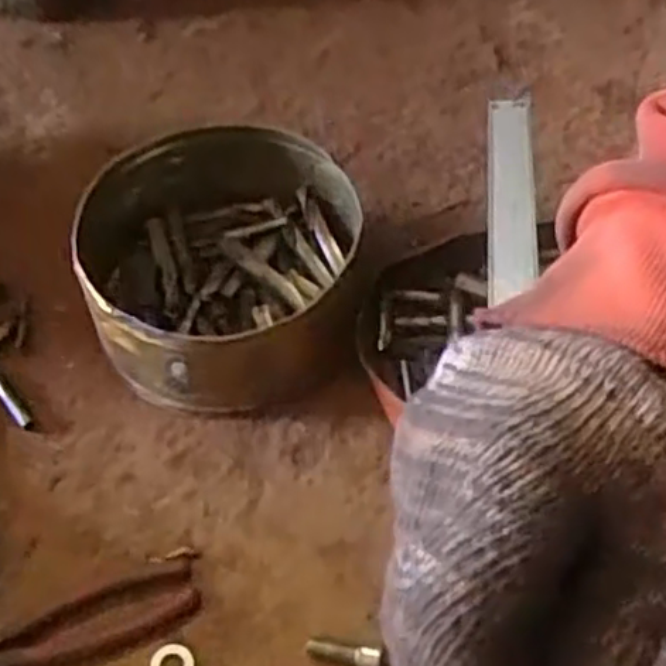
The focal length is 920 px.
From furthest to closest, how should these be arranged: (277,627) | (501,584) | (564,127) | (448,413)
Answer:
(564,127) → (277,627) → (448,413) → (501,584)

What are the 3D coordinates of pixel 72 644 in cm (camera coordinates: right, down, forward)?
(-14.2, 17.0, 50.6)

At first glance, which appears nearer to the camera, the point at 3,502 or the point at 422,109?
the point at 3,502

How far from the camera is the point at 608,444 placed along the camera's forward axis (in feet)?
0.79

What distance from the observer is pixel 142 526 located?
551 millimetres

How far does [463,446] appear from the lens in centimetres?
24.6

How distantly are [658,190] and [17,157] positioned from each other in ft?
1.84

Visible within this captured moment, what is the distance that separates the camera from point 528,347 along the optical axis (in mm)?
267

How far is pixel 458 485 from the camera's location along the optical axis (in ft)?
0.79

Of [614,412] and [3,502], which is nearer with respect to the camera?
[614,412]

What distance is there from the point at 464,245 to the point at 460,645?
1.395 feet

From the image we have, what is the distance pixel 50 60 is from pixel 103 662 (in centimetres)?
52.4

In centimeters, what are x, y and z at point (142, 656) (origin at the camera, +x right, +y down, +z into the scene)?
(-10.4, 17.6, 50.4)

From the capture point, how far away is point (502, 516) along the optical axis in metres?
0.23

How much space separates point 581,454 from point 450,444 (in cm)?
3.5

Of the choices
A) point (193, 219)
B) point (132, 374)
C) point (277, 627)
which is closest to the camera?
point (277, 627)

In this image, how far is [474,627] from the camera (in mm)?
229

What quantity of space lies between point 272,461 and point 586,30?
0.52 metres

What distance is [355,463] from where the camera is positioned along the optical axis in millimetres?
577

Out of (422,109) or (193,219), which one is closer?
(193,219)

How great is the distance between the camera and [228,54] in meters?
0.80

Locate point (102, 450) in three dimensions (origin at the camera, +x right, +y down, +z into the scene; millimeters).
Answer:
(-145, 74, 584)

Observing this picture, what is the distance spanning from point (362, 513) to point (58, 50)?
50.5 cm
